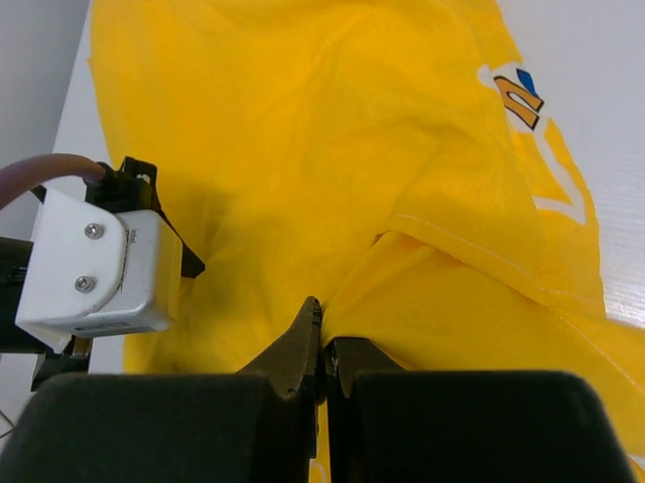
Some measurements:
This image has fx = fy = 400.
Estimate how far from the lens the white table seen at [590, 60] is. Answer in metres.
0.268 m.
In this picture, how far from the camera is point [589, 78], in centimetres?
26.7 cm.
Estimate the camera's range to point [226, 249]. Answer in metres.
0.301 m.
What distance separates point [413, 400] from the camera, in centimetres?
3.3 cm.
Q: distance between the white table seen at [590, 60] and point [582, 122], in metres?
0.044 m.
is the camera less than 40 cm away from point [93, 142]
No.
